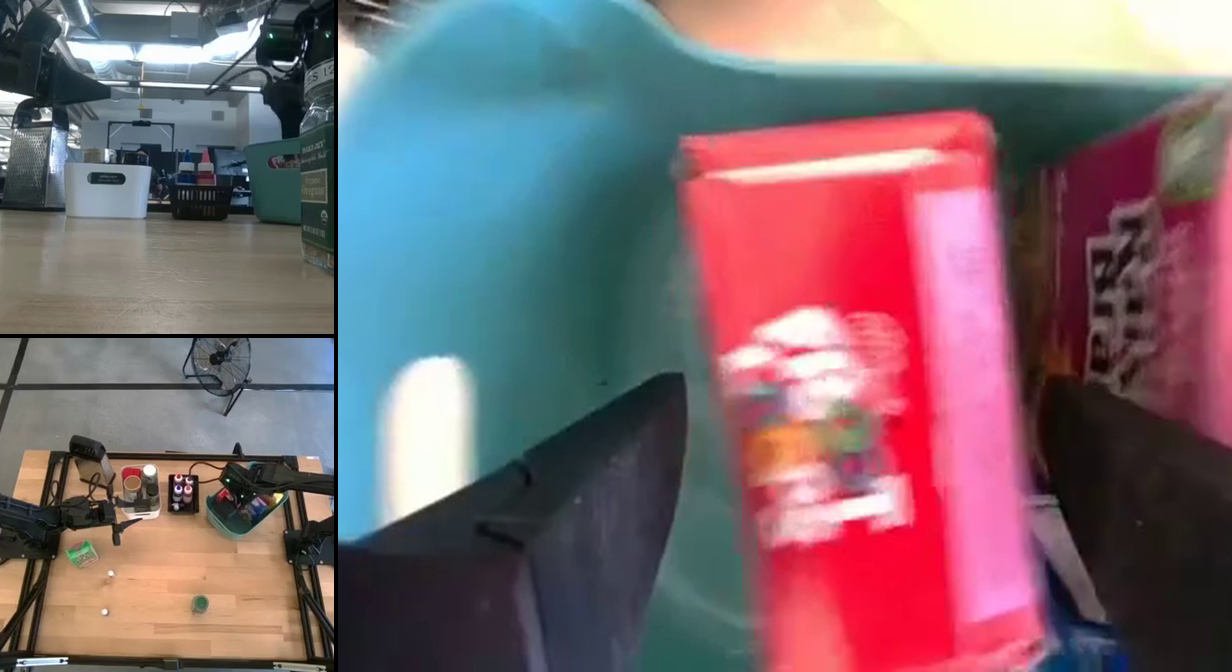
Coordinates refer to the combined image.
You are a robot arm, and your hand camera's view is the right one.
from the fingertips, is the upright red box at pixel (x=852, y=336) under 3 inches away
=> yes
